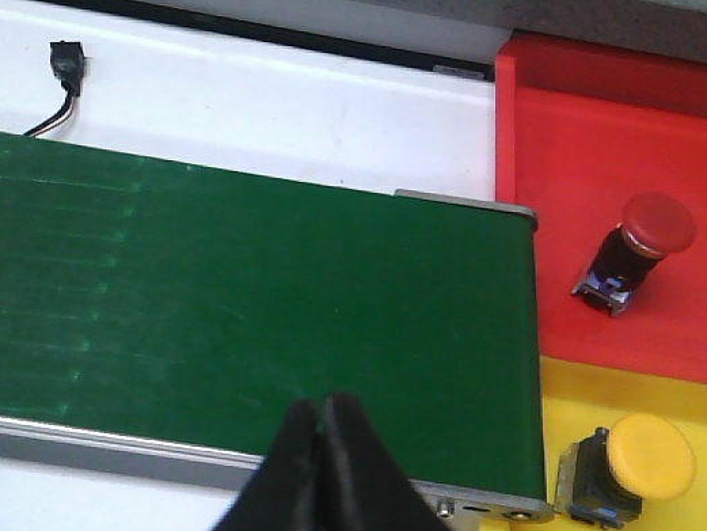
**Find the depth of the spot at pixel (585, 107). No need to be exact.**
Roughly 51cm from the viewpoint.

**How far is the red button at (645, 239) from where the picture was taken? No need to be exact.**
I'd say 36cm.

**Estimate how far the red button at (645, 239) lies from the yellow button at (637, 463) in the physical scene. No need to be exact.**
Close to 12cm.

**Is the spot at pixel (650, 173) nearer the camera than the yellow button at (637, 463), or is it the reverse?**
The yellow button at (637, 463) is in front.

**What depth does the camera see the red tray at (595, 136) at? No need to be exact.**
Maybe 50cm.

**Compare the spot at pixel (403, 112) with the spot at pixel (181, 439): which one is closer to the camera?**
Should be the spot at pixel (181, 439).

**quick q: the spot at pixel (624, 163) under 30cm from the cam? Answer yes or no.**
No

